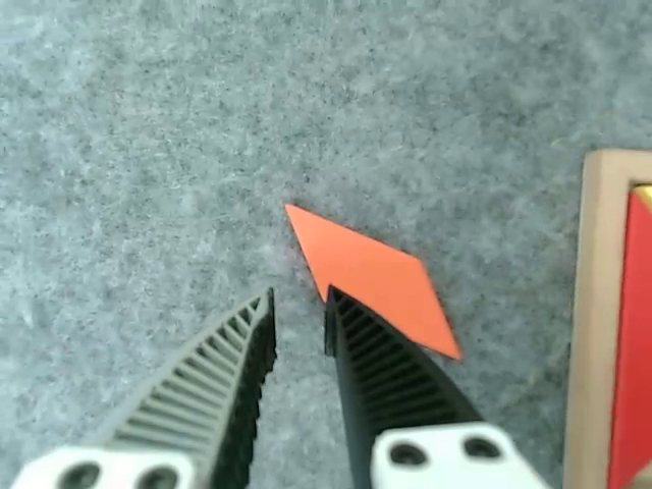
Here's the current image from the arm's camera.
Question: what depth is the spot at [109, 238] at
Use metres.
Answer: 0.147 m

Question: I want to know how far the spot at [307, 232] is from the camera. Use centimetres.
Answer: 13.9 cm

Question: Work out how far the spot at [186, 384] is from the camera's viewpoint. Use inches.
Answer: 3.6 in

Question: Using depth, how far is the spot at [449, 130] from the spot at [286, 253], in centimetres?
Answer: 6.5 cm

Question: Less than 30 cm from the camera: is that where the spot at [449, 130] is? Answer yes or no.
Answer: yes

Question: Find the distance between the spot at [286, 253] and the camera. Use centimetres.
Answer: 14.6 cm

